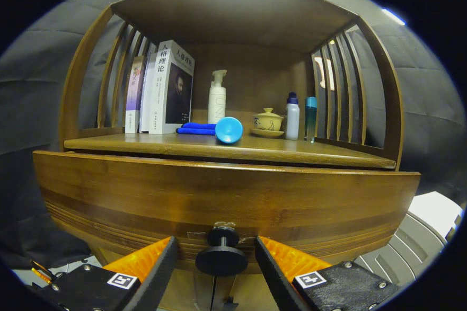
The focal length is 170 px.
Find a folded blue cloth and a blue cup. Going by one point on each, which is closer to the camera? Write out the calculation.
Folded blue cloth: at (196, 130), depth ≈ 37.1 cm
Blue cup: at (229, 130), depth ≈ 19.1 cm
Depths: 19.1 < 37.1
Answer: blue cup
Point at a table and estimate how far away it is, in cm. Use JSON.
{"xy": [322, 154], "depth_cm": 17.8}
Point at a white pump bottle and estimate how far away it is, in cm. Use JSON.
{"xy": [217, 98], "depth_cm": 40.3}
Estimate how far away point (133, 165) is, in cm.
13.2
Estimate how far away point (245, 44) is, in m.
0.44
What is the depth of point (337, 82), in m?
0.31
